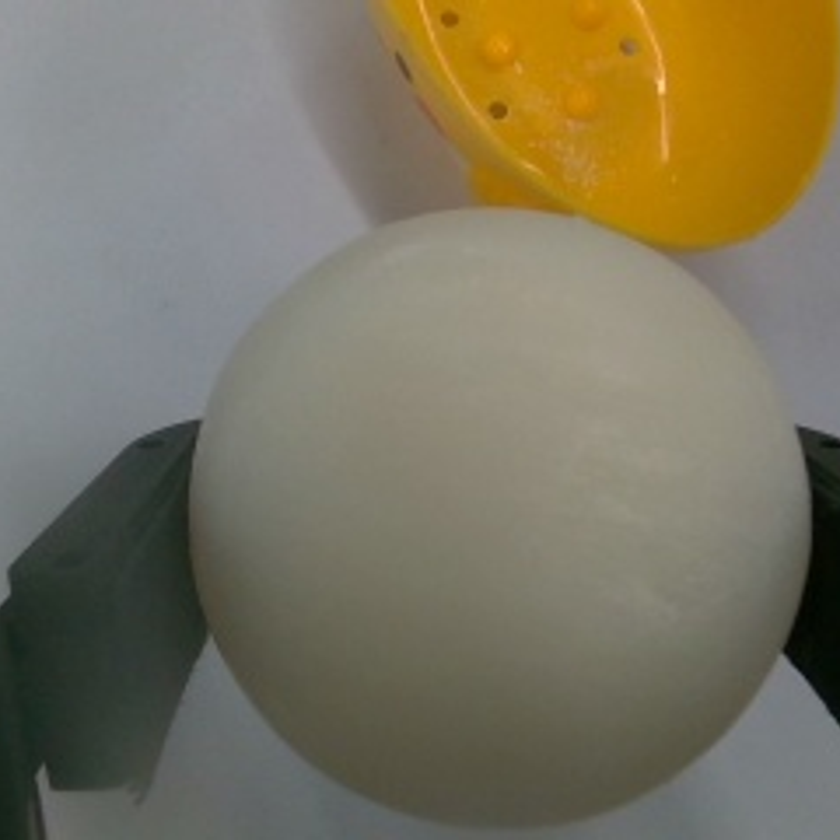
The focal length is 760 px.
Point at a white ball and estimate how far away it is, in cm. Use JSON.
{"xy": [502, 488], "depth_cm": 6.8}
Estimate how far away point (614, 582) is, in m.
0.068
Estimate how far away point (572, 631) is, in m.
0.067
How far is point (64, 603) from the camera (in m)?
0.065
